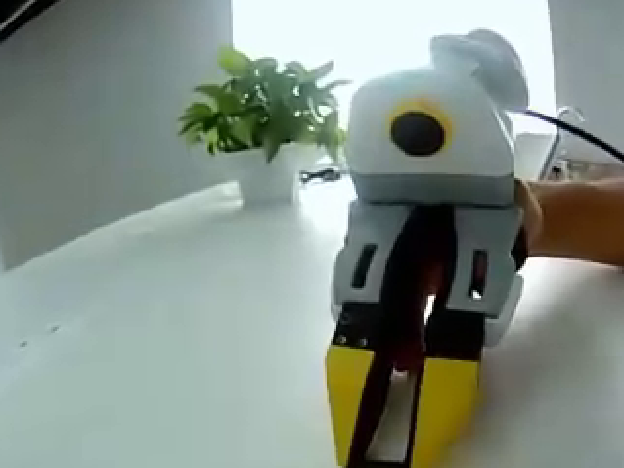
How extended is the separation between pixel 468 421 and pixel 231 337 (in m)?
0.176

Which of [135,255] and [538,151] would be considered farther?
[538,151]

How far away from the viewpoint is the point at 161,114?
2.375m

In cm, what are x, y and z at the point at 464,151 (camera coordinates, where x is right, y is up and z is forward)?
(6.2, 3.7, 16.6)

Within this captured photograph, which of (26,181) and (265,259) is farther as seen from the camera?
(26,181)

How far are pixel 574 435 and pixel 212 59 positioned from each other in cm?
248.9

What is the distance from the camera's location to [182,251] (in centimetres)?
58.0

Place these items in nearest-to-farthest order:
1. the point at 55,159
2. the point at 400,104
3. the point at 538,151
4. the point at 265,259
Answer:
1. the point at 400,104
2. the point at 265,259
3. the point at 538,151
4. the point at 55,159

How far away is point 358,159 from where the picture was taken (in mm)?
183

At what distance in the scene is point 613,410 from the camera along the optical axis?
150mm

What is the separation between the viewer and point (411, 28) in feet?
6.628

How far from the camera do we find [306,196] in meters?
0.972

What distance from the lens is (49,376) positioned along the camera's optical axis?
26.0cm

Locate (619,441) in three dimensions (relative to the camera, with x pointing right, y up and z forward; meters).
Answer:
(0.137, -0.083, 0.129)

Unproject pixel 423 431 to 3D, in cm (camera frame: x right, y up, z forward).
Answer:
(4.2, -7.4, 14.0)

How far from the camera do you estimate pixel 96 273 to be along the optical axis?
21.94 inches

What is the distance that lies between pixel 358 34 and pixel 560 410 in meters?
2.290

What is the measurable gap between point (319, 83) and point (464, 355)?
856mm

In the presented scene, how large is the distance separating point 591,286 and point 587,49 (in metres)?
2.176

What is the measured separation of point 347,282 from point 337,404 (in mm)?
57

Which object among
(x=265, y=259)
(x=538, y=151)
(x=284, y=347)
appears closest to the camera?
(x=284, y=347)

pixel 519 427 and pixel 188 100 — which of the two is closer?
pixel 519 427

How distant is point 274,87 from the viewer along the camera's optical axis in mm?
839
